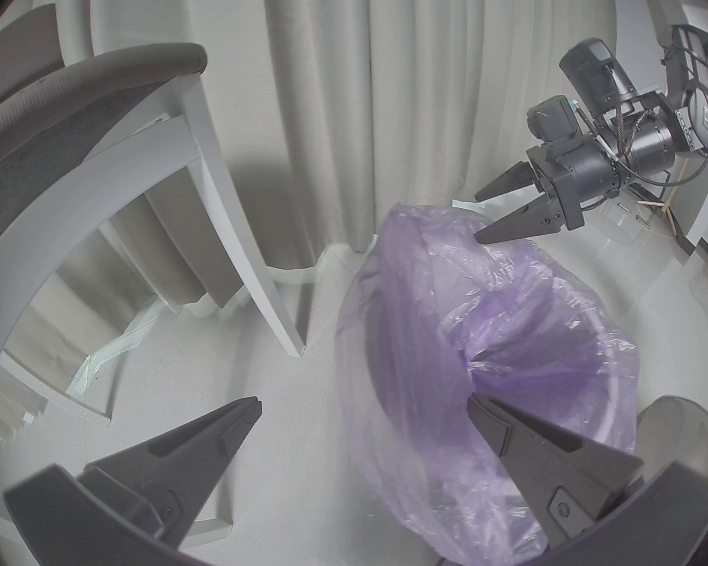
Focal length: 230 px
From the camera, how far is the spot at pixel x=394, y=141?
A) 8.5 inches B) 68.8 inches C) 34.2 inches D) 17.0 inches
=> D
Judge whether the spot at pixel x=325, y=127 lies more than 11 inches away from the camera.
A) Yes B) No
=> A
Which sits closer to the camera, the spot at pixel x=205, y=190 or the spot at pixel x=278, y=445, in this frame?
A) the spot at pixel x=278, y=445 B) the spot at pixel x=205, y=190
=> B
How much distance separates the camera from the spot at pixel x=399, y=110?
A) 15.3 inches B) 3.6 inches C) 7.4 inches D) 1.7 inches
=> A
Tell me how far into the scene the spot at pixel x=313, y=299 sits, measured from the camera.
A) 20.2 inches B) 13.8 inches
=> A
